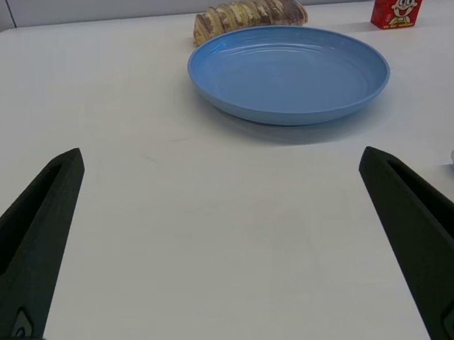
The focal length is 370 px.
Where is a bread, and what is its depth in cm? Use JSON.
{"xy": [249, 15], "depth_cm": 46.2}
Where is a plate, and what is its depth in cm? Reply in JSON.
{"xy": [288, 74], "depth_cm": 39.7}
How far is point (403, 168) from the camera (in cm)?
10.3
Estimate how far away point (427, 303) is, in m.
0.087
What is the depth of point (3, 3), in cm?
55.8
